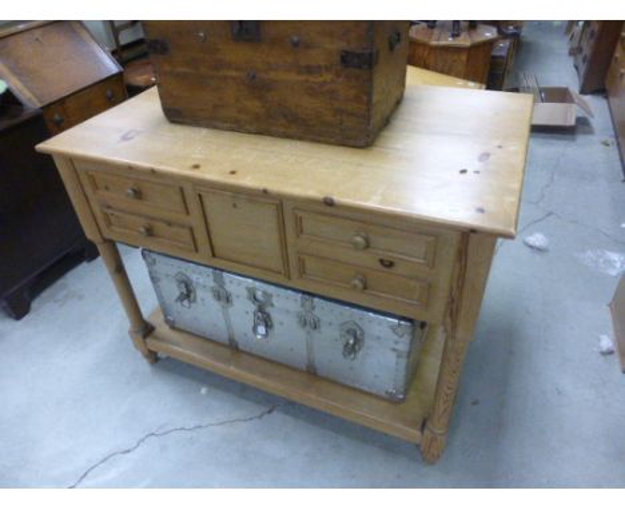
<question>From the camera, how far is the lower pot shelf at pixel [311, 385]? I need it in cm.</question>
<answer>208.9 cm</answer>
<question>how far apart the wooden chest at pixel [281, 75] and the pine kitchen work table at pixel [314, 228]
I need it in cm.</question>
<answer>41.9 cm</answer>
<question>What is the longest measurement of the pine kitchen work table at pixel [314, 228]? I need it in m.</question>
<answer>1.179 m</answer>
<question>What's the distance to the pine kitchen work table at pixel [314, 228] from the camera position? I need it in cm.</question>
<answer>157.3 cm</answer>
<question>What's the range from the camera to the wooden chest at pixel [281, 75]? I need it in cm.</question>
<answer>162.3 cm</answer>
